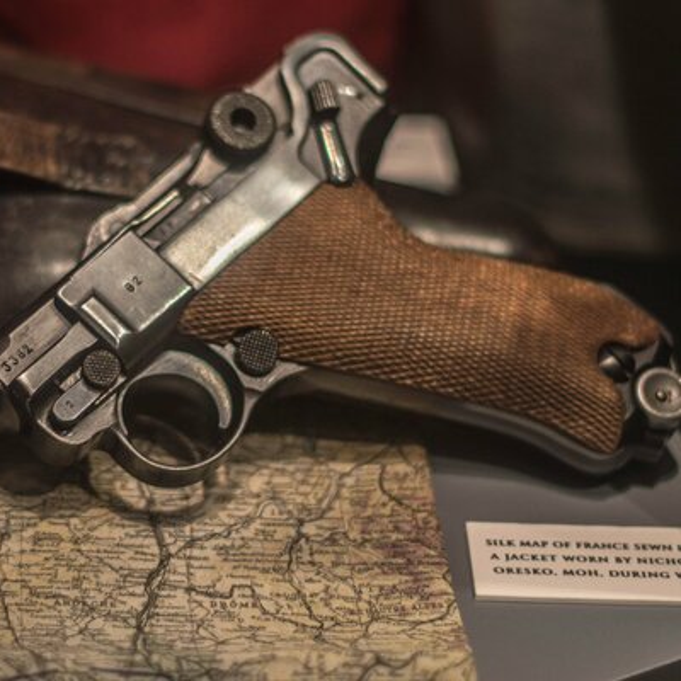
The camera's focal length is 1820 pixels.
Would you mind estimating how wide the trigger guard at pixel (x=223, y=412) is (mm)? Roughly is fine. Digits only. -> 33
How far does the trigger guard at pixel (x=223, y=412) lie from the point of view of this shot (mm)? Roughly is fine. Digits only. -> 502
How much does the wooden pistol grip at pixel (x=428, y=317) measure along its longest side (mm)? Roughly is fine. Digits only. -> 117
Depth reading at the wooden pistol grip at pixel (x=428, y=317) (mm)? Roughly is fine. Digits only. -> 497
